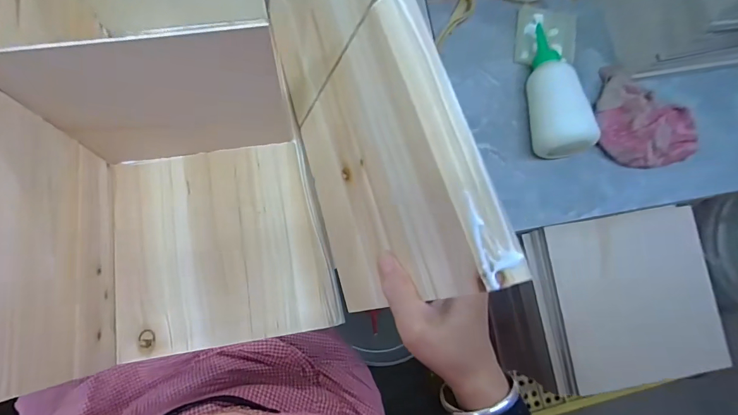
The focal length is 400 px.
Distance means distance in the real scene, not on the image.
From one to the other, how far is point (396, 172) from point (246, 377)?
1.026 ft

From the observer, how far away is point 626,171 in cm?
49.0

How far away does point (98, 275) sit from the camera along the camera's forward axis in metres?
0.35

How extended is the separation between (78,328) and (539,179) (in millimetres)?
483

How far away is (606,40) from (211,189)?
0.52m

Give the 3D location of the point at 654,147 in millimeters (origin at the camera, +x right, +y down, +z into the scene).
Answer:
(335, -71, 487)

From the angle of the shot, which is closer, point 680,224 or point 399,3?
point 399,3

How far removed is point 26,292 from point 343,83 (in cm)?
27.4

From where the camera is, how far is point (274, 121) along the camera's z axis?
0.41 metres

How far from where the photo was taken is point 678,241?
20.45 inches

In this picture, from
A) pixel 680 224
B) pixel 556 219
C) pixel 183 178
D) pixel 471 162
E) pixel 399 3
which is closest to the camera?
pixel 471 162

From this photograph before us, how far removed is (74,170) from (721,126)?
72.5 centimetres

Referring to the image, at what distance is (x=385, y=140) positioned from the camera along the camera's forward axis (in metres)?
0.29

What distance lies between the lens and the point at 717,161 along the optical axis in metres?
0.51

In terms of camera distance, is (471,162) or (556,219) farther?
(556,219)

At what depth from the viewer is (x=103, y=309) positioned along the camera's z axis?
35.9 cm

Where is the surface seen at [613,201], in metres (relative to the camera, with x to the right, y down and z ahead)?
(0.288, -0.007, 0.486)

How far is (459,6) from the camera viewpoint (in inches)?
19.93

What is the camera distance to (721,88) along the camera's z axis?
55.4 centimetres

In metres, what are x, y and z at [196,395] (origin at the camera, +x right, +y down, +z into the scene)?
(-0.184, 0.200, 0.412)

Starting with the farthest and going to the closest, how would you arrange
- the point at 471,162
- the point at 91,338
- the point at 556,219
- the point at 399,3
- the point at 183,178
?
the point at 556,219, the point at 183,178, the point at 91,338, the point at 399,3, the point at 471,162

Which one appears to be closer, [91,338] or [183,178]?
[91,338]

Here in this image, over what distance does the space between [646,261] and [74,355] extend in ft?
2.19
